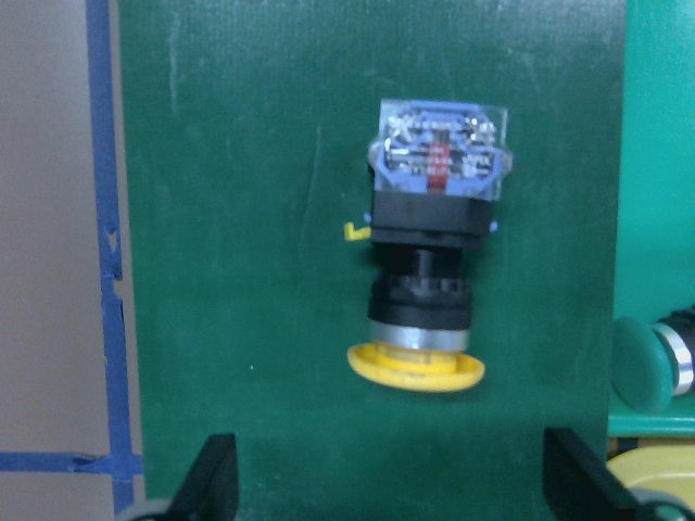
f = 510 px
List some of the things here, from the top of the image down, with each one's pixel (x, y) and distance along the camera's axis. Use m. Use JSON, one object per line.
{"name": "yellow round plastic object", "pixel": [420, 370], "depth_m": 0.135}
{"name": "green push button switch", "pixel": [642, 371], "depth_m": 0.198}
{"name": "yellow round plastic object", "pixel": [667, 469], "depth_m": 0.205}

